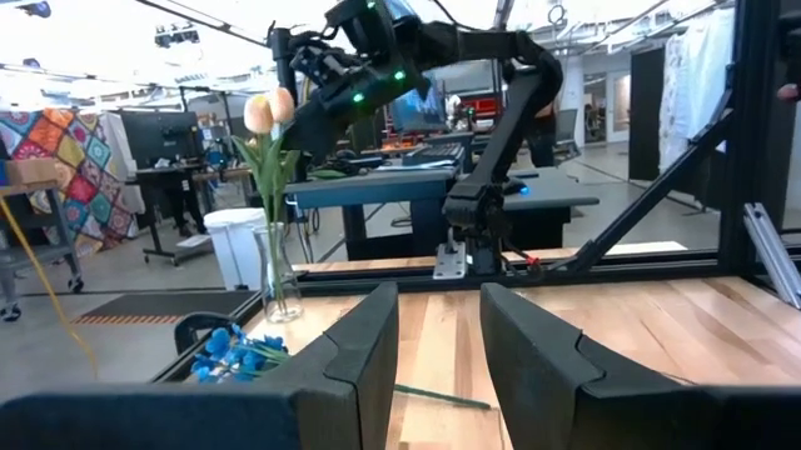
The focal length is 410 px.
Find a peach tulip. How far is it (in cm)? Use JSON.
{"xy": [257, 114], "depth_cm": 47.9}
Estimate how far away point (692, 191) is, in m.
3.68
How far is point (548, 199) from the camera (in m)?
0.93
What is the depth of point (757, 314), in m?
0.48
